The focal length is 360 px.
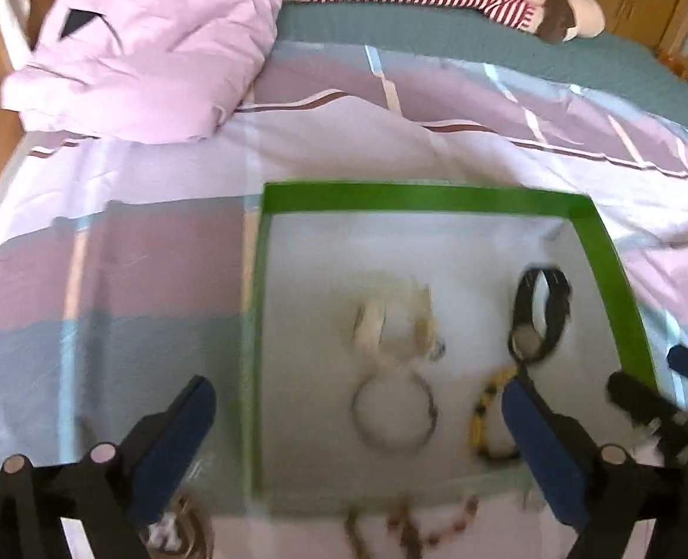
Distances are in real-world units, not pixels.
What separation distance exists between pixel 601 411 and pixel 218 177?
1.379 ft

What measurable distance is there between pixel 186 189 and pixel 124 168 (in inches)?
3.97

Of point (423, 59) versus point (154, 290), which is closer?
point (154, 290)

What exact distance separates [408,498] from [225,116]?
406mm

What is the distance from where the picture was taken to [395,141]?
1.194 feet

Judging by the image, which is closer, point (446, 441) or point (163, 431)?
point (163, 431)

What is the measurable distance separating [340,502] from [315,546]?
0.037 m

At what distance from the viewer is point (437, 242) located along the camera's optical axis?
1.002 feet

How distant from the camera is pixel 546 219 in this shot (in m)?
0.287

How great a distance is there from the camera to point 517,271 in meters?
0.299

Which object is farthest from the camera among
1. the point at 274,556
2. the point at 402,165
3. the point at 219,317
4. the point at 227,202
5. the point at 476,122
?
the point at 476,122

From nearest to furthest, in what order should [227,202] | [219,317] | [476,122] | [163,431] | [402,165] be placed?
[163,431] < [219,317] < [227,202] < [402,165] < [476,122]

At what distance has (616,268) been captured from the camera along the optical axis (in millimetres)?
230

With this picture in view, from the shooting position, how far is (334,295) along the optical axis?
0.280 m

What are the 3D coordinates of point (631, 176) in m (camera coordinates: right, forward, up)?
(0.417, 0.390, 0.150)

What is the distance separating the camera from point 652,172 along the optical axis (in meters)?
0.403

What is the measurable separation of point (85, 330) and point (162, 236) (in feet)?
0.369

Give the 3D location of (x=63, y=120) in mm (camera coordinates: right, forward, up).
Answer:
(-317, 286, 176)

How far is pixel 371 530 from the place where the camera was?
0.199 m

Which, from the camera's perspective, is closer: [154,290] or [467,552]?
[467,552]

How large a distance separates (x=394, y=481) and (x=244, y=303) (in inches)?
6.80

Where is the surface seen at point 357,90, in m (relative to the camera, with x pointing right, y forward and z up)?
(0.015, 0.421, 0.242)

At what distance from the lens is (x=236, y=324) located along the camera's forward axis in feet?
0.883
